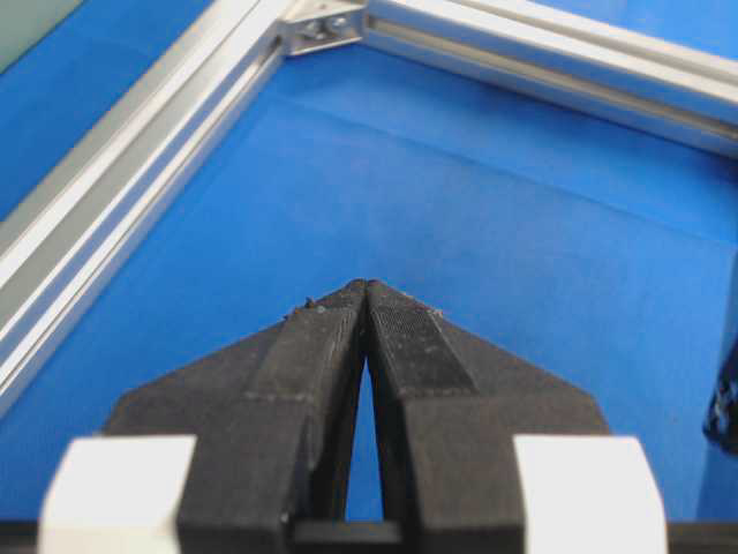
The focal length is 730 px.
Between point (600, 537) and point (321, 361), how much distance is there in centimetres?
4.1

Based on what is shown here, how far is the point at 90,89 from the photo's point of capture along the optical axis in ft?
1.07

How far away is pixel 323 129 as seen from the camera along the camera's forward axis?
0.32m

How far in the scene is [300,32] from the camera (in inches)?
13.39

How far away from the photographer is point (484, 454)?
2.67 inches

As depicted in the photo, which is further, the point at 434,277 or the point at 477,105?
the point at 477,105

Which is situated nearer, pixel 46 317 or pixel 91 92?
pixel 46 317

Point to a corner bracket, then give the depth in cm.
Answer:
(324, 28), 34.4 cm

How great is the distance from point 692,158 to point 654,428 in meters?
0.14

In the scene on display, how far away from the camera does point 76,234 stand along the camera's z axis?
251mm

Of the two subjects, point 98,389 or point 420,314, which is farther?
point 98,389

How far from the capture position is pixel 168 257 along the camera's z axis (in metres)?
0.27

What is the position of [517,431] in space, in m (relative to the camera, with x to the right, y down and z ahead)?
(0.015, 0.015, 0.071)

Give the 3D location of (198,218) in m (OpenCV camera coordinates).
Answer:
(-0.061, -0.021, 0.284)

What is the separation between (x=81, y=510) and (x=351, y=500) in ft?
0.55

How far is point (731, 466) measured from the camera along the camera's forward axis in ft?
0.77

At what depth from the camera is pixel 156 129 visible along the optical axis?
0.933 feet

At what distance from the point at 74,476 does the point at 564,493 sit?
0.04 meters
